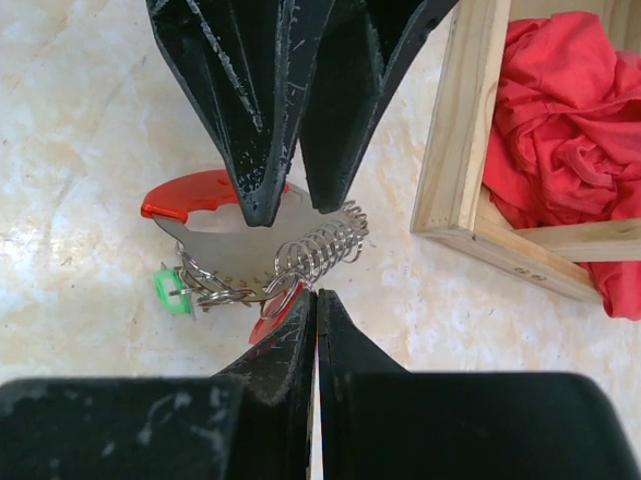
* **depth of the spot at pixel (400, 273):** 336 mm
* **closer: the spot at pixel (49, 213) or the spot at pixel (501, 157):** the spot at pixel (49, 213)
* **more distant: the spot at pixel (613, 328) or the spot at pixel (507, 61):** the spot at pixel (613, 328)
